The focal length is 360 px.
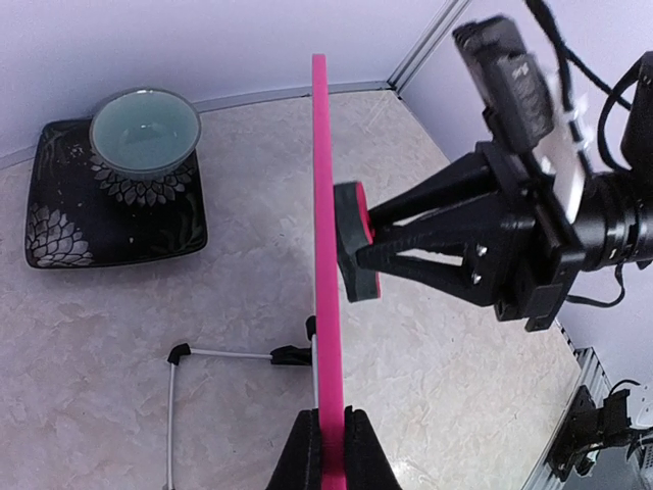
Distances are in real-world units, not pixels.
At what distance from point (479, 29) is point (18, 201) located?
43.9cm

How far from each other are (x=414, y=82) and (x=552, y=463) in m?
0.793

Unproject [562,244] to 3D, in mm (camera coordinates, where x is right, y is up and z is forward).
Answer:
(99, 1, 130)

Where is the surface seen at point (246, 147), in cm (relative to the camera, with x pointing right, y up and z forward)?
(-10.9, 13.1, 46.4)

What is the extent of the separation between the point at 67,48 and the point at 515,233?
0.436 m

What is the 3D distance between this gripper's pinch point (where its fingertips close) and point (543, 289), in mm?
111

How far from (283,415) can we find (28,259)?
289 mm

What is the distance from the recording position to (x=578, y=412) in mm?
479

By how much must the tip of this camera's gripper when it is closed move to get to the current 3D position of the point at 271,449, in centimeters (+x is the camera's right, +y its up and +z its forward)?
(-5.4, -14.4, 20.9)

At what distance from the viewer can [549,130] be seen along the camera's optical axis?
0.401 ft

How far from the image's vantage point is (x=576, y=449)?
0.439 meters

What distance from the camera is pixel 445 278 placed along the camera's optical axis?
0.181 meters

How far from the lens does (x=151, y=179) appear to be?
1.123 ft

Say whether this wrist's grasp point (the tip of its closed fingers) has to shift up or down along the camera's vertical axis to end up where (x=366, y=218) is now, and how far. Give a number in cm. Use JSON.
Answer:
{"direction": "up", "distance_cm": 6.4}

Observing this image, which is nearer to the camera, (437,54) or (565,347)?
(565,347)

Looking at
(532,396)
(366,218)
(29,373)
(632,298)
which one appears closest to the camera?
(366,218)

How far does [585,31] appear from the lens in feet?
1.397

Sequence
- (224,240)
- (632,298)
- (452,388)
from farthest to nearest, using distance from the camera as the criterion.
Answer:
(632,298) → (452,388) → (224,240)

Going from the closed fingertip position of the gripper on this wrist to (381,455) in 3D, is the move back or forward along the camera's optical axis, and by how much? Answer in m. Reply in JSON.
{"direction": "back", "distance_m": 0.025}

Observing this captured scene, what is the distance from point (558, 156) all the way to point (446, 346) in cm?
36.3

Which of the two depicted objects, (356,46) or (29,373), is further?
(356,46)

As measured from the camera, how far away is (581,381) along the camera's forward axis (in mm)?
550

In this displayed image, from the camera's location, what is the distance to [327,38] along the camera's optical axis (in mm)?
514

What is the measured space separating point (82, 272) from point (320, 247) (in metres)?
0.314

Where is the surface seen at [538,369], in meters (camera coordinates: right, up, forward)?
(0.353, -0.206, 0.508)

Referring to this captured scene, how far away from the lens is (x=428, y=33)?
2.072ft
